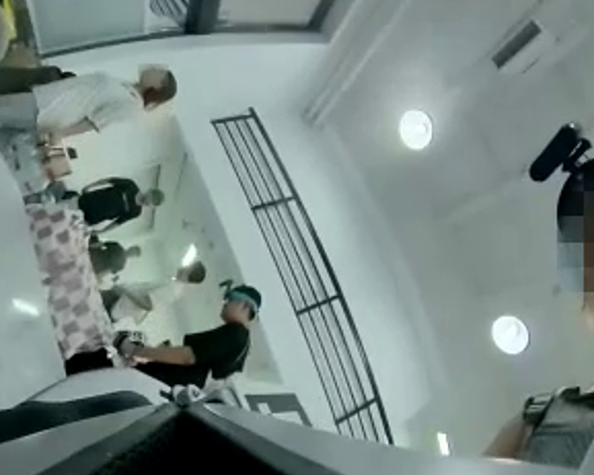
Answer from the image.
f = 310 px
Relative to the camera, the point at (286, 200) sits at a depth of 4.32 meters.
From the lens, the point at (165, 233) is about 5.08 meters away.
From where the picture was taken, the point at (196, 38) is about 3.11 meters away.
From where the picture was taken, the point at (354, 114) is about 4.85 meters away.
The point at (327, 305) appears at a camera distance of 4.05 meters.
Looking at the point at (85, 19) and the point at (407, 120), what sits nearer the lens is the point at (85, 19).
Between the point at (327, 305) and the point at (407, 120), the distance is 2.55 meters.
